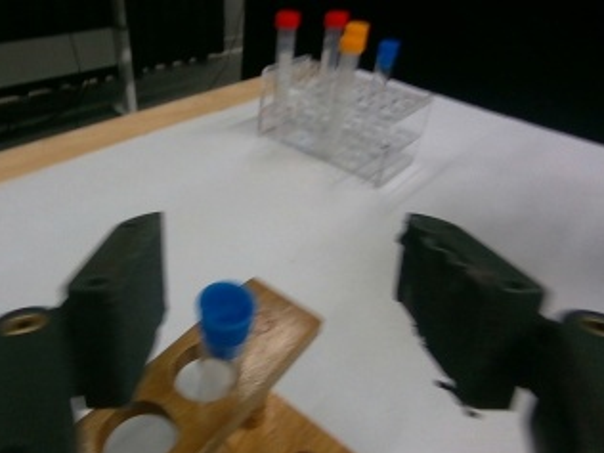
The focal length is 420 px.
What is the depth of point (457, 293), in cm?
7.6
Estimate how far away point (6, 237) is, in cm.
31.5
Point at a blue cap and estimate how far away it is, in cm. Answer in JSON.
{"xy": [226, 299], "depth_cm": 11.9}
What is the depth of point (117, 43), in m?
1.70
